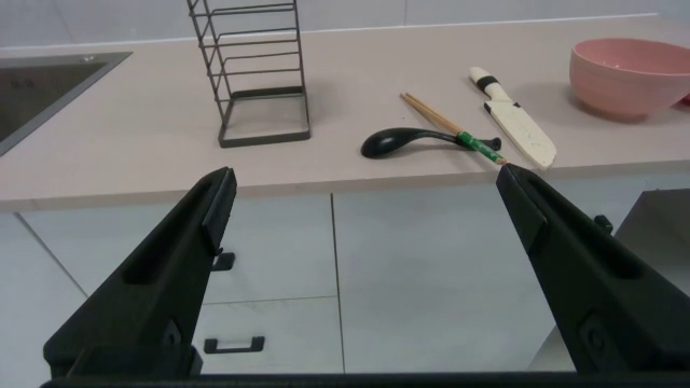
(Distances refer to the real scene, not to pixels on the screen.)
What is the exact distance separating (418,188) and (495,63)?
0.40 meters

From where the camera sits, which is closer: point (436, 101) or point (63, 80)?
point (436, 101)

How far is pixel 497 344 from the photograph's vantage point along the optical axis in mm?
665

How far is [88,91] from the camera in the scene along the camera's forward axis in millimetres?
600

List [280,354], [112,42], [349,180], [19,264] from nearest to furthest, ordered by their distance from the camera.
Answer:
[349,180] < [19,264] < [280,354] < [112,42]

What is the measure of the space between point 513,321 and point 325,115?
47.6 centimetres

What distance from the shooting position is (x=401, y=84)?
57.3 cm

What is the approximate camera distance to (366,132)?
1.499ft

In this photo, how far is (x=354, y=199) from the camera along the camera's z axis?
0.41 m

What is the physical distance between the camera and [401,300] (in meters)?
0.55

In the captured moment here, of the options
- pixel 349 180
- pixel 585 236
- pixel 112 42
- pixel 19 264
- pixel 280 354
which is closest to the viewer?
pixel 585 236

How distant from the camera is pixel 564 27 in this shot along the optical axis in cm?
81.5

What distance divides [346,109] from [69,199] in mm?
352

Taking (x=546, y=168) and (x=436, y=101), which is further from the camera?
(x=436, y=101)

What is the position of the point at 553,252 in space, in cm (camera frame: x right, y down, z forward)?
(5.7, 1.4, 9.6)

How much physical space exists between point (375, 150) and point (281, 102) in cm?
20.0

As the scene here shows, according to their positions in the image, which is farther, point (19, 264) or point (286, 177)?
point (19, 264)

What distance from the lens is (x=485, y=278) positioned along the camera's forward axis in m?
0.53

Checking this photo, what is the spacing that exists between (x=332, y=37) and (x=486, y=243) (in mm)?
573

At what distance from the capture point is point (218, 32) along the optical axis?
2.700 feet

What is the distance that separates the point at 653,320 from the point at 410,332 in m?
0.59

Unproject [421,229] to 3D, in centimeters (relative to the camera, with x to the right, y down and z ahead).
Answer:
(9.7, 3.7, 45.0)

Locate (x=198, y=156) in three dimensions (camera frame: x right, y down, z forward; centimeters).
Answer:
(-17.6, -5.2, 42.6)
